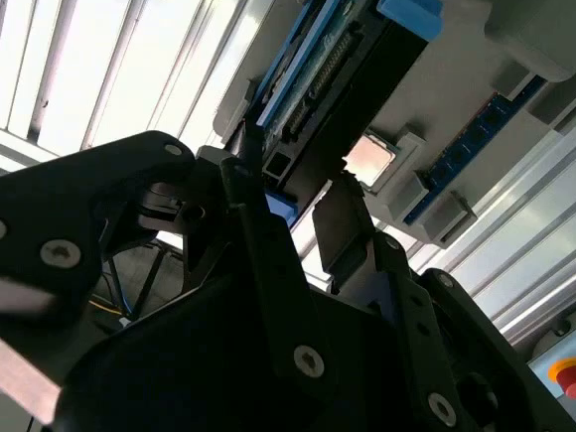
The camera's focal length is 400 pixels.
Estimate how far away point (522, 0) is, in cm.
11.6
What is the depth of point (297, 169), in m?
0.13
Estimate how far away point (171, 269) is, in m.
1.47
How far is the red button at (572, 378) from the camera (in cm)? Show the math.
True size ≈ 2.6 cm
Edge pixels: (572, 366), (572, 397)
Size in the image = 397 − 366 = 31 px
Distance = focal length × true size / size in the image = 400 × 2.6 / 31 = 33.5 cm
